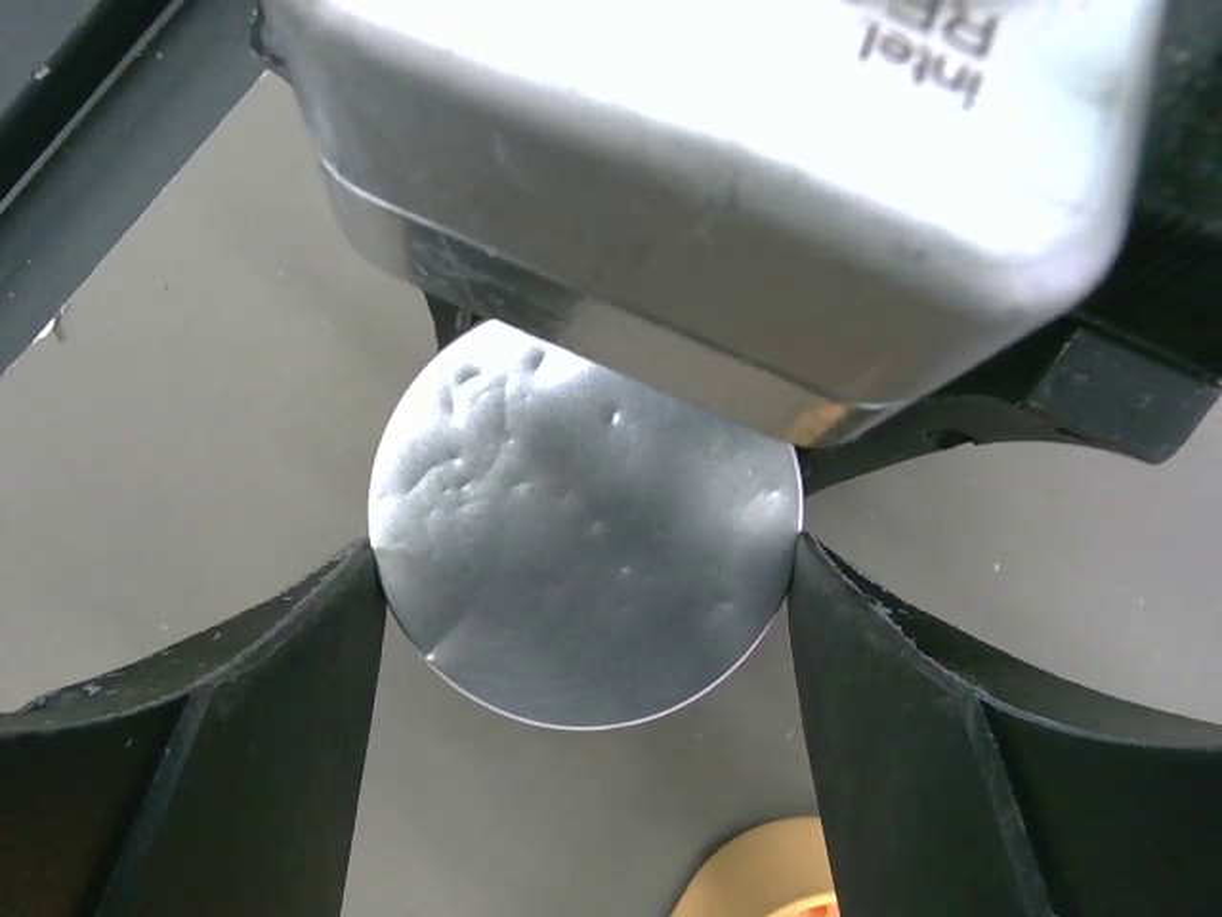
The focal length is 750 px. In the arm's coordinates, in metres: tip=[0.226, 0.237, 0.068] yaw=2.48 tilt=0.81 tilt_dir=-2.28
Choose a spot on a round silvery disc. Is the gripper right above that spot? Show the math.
Round silvery disc: pixel (583, 535)
Where the gripper would land: (592, 566)
Gap right in the image: about -0.002 m
Gap up in the image: about 0.009 m
Image right, in the arm's axes = (cos(yaw), sin(yaw)) = (cos(2.48), sin(2.48)) = (-0.789, 0.614)
Image up, in the arm's axes = (-sin(yaw), cos(yaw)) = (-0.614, -0.789)
Move = gap right * image right + gap up * image up = -0.002 * (-0.789, 0.614) + 0.009 * (-0.614, -0.789) = (-0.004, -0.008) m
New position = tip + move = (0.226, 0.237) + (-0.004, -0.008) = (0.222, 0.229) m
Length of the move = sqrt((-0.004)^2 + (-0.008)^2) = 0.009 m
Lined up (within 0.02 m)? 0.009 < 0.02, so yes
